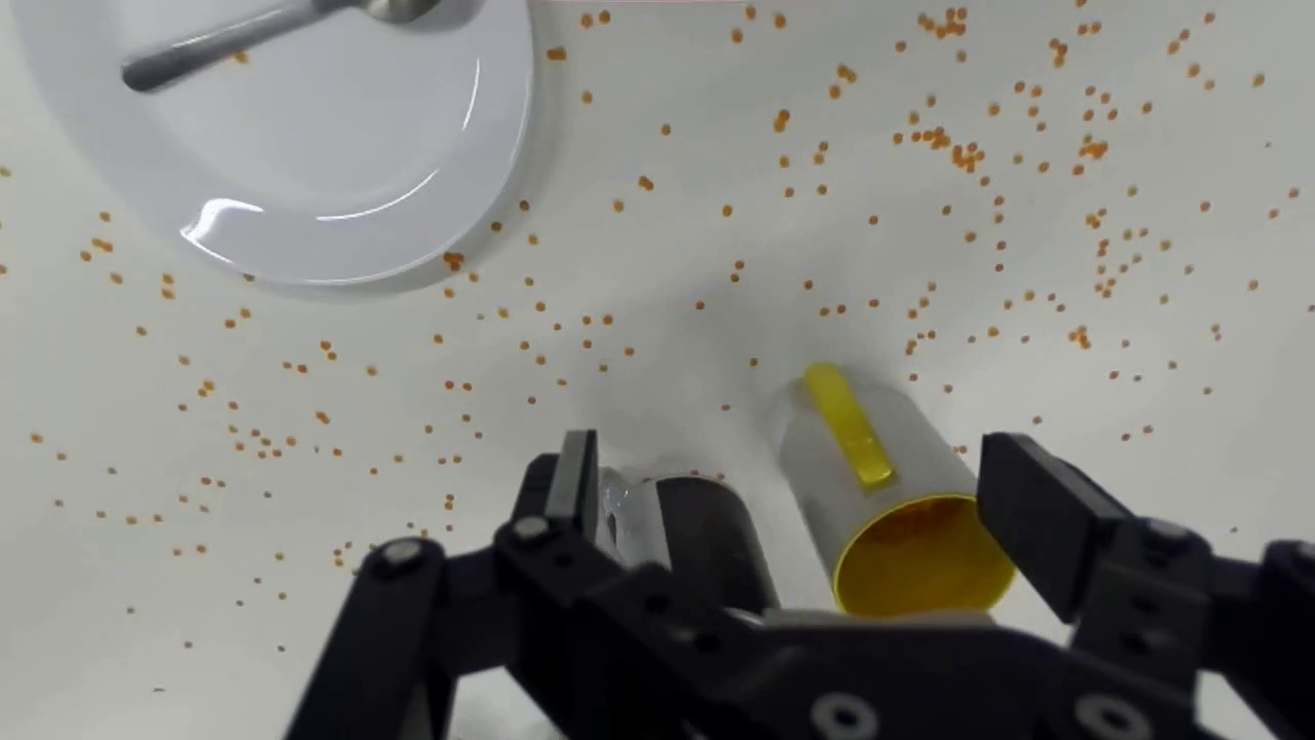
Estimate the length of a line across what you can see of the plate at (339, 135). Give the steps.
Actual span ≈ 17.9 cm
Edge pixels: (74, 143), (525, 143)
Apparent span = 525 - 74 = 451 px
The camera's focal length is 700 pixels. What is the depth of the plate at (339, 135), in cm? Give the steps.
Distance from the camera = focal length * actual span / apparent span = 700 * 17.9 / 451 = 27.8 cm
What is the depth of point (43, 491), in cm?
36.5
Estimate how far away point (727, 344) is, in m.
0.352
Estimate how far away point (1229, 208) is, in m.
0.337
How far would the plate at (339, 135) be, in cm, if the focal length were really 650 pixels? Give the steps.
Distance from the camera = focal length * actual span / apparent span = 650 * 17.9 / 451 = 25.8 cm
